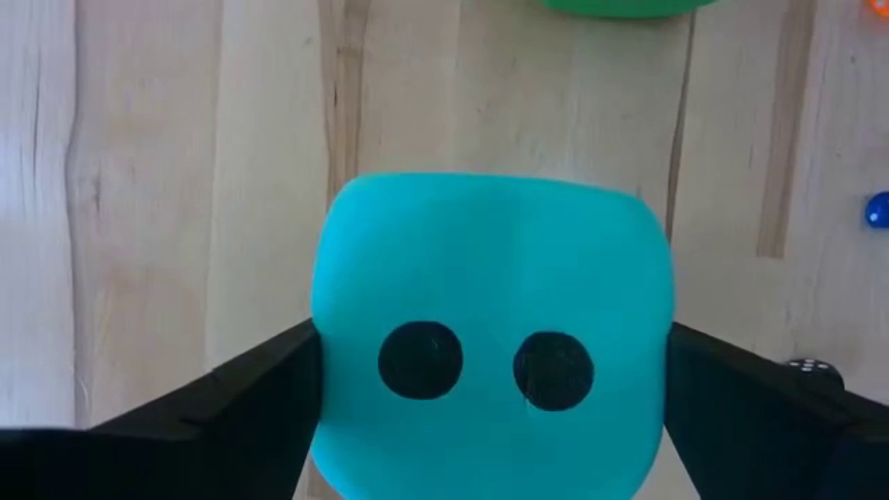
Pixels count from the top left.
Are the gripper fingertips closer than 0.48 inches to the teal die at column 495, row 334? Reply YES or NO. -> NO
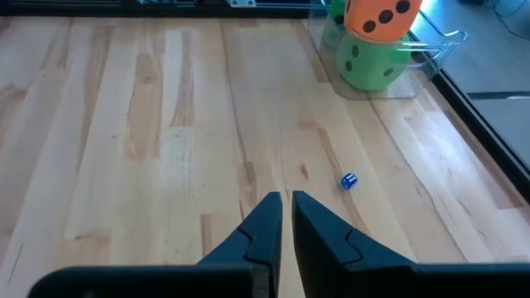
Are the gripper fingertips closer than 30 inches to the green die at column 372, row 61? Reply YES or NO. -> YES
